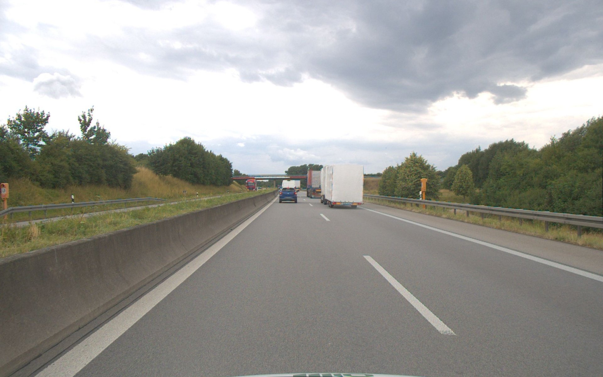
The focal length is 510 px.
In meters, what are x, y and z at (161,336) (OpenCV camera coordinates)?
(-1.50, 1.48, 5.23)

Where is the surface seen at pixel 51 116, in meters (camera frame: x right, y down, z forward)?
(-24.76, -6.38, 49.14)

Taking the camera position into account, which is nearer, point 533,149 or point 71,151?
point 71,151

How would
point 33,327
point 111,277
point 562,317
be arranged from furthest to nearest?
point 111,277 > point 562,317 > point 33,327

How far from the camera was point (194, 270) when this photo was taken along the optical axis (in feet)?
30.2

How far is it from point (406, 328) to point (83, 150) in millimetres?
55071

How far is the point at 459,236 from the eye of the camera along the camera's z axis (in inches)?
643

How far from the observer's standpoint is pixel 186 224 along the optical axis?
11832 mm

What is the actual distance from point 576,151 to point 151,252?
58683 millimetres

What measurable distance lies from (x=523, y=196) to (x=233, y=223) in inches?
1609

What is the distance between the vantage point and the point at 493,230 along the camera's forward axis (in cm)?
1847

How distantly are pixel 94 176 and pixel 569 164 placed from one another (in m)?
52.0

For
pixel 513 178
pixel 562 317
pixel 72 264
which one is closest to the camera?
pixel 72 264

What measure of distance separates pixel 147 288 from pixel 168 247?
2.33 m

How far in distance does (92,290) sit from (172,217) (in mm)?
5266

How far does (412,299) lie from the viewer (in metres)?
7.01

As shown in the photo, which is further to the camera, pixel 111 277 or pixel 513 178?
pixel 513 178

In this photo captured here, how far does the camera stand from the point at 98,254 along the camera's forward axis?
6539mm

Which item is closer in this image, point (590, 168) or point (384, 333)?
point (384, 333)

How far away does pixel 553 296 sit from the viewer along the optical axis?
7.23m

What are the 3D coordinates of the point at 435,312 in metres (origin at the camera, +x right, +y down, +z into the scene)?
(1.61, 1.50, 6.31)

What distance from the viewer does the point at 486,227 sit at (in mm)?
20112

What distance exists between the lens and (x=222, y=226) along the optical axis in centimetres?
1663
